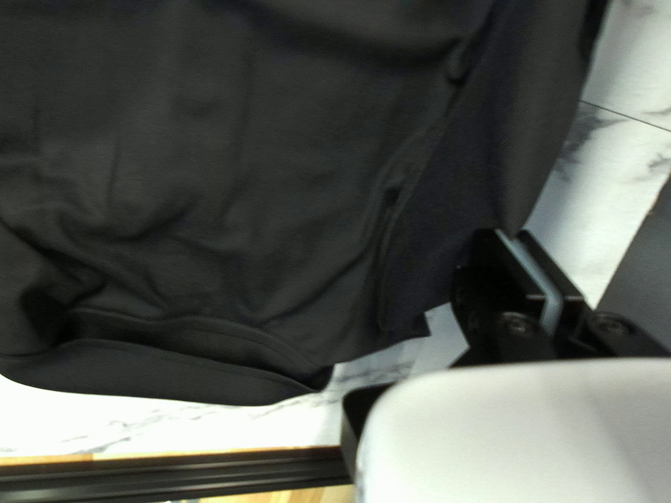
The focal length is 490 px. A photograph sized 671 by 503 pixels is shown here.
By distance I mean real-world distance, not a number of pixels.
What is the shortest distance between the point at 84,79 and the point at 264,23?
84 mm

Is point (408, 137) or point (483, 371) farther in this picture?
point (408, 137)

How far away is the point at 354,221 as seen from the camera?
27.1cm

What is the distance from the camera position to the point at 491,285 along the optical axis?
13.9 cm

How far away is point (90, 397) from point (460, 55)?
0.928 feet

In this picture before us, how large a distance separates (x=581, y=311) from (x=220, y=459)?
287 mm

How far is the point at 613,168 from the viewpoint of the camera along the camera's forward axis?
1.177 ft

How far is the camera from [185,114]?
0.22 meters

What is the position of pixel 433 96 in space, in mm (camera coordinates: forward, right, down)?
(274, 53, -85)

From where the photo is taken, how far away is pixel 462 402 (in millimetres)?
76

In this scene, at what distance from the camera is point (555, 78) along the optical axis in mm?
179

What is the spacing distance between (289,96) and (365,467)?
19.8 cm

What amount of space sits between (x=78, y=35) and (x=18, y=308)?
0.12 m

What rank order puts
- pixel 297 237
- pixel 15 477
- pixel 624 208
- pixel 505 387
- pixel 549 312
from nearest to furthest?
pixel 505 387
pixel 549 312
pixel 297 237
pixel 15 477
pixel 624 208

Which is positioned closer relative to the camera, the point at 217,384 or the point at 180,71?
the point at 180,71

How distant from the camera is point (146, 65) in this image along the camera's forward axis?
0.706 ft

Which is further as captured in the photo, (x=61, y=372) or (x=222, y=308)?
(x=222, y=308)

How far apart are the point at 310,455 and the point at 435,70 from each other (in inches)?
11.02

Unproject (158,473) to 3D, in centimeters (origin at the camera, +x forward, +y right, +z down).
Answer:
(31.8, -11.8, 14.8)

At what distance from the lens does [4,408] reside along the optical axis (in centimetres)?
26.0

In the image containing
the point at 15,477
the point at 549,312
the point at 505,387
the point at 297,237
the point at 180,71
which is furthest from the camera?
the point at 15,477

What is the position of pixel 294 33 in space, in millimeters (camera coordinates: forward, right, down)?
(226, -19, -100)

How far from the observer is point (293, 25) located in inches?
8.78
